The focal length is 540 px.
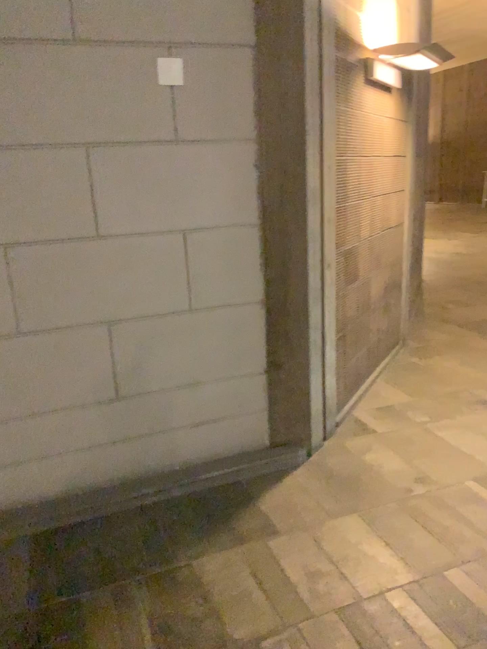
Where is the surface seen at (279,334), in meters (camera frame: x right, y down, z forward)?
(0.19, 0.09, 2.83)

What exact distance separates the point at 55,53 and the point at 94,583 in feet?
6.98

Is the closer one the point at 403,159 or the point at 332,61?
the point at 332,61

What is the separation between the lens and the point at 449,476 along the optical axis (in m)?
2.66

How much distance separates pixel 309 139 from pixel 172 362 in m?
1.28

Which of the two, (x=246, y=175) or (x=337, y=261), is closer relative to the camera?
(x=246, y=175)

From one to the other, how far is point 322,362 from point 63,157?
1647 millimetres

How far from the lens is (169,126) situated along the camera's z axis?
245 centimetres

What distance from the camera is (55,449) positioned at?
260 cm

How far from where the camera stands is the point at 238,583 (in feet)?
6.72

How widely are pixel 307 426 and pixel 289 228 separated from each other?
1071mm

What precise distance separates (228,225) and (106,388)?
0.99m

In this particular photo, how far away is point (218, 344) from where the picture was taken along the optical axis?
279 cm

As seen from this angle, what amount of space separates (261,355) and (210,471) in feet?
2.16

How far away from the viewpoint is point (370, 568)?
6.86 ft

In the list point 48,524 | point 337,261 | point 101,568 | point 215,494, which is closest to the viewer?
point 101,568

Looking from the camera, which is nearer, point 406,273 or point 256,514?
point 256,514

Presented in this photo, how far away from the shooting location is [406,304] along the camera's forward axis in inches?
188

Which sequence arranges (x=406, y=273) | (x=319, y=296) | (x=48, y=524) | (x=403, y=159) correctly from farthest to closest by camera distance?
1. (x=406, y=273)
2. (x=403, y=159)
3. (x=319, y=296)
4. (x=48, y=524)

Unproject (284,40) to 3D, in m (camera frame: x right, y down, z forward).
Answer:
(0.19, -1.25, 2.44)

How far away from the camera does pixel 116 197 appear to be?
244cm

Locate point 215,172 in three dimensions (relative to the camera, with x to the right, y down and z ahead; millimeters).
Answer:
(-128, -693, 2576)

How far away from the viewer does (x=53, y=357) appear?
2.50 m
